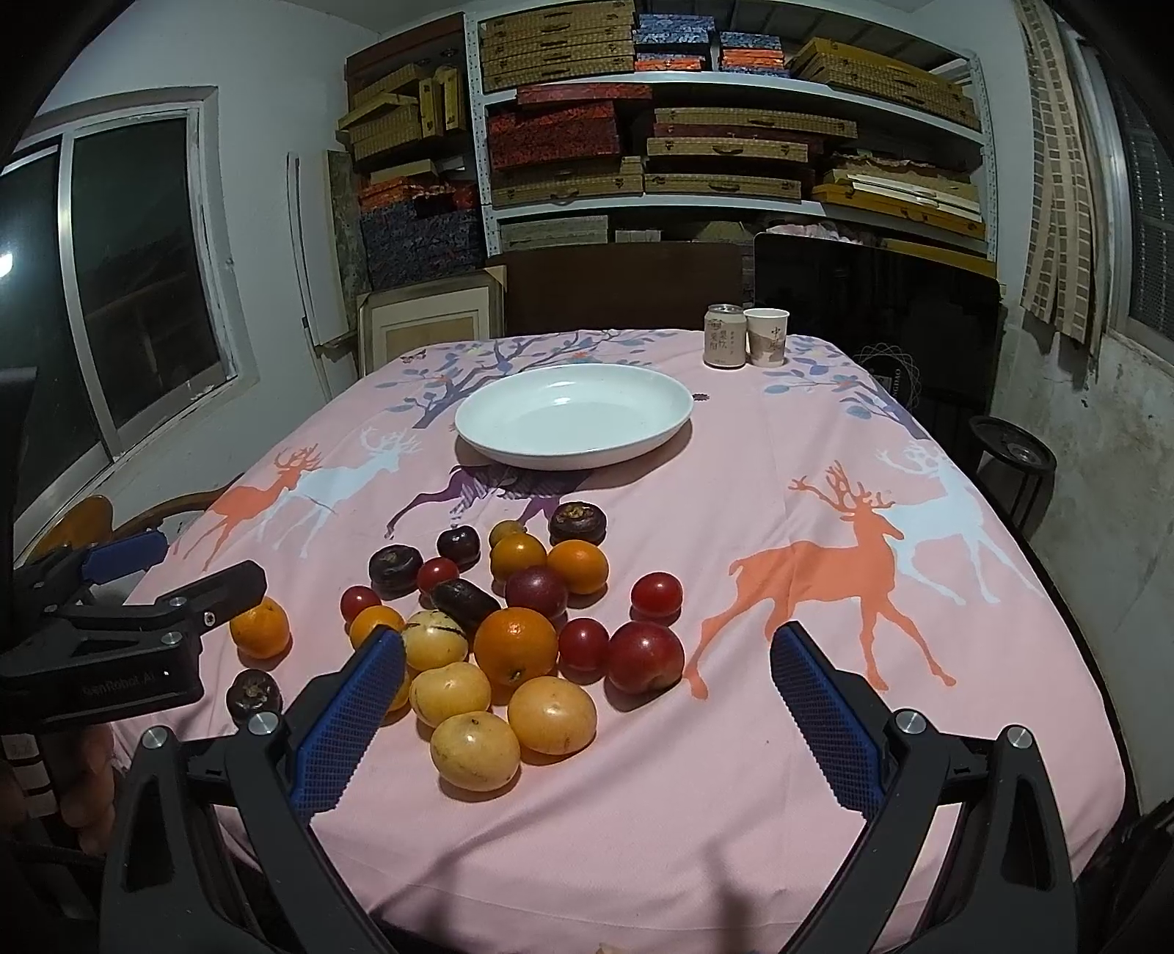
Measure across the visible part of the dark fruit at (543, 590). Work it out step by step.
Real size ≈ 3.7 cm
Endpoints: (508, 580), (567, 598)
Apparent size = √((567 − 508)² + (598 − 580)²) = 62 px
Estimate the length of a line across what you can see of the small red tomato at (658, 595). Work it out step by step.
Real size ≈ 3.1 cm
Endpoints: (631, 595), (682, 595)
Apparent size = 682 − 631 = 51 px
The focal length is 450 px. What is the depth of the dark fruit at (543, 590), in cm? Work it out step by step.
Depth = focal length × real size ÷ apparent size = 450 × 3.7 ÷ 62 = 26.9 cm
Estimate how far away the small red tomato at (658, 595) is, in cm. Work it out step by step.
Depth = focal length × real size ÷ apparent size = 450 × 3.1 ÷ 51 = 27.4 cm
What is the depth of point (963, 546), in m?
0.271
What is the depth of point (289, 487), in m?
0.435
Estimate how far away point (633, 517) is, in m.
0.357
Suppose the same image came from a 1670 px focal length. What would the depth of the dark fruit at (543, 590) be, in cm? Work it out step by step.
Depth = focal length × real size ÷ apparent size = 1670 × 3.7 ÷ 62 = 99.7 cm
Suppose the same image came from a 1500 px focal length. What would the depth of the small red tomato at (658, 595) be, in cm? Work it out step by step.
Depth = focal length × real size ÷ apparent size = 1500 × 3.1 ÷ 51 = 91.2 cm
